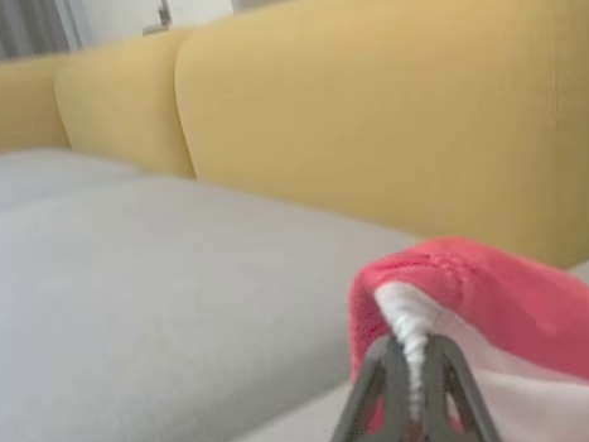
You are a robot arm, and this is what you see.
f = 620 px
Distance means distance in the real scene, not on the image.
Determine the distance from the spot at (5, 38) to the spot at (30, 378). Answer in a sentence. That's roughly 319.4 cm.
Please tell me the depth of the spot at (376, 51) as seen from the camera. Answer in a sentence. I'd estimate 89.3 cm.
Does the camera see the spot at (13, 58) from a shorter distance than the spot at (380, 142)? Answer yes or no. no
Does the spot at (30, 378) sit beyond the 30 cm mark from the camera? Answer yes or no. yes
